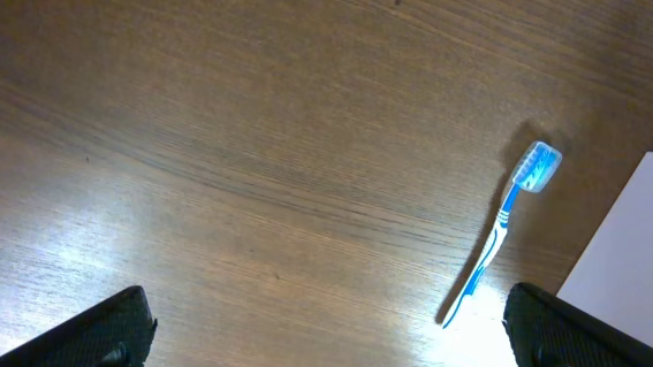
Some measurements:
Only counting the approach direction, the blue toothbrush at (540, 161) is forward of the fingertip plane by 0.182 m.
Lining my fingers up with the blue toothbrush at (540, 161) takes a sideways move of 0.155 m right.
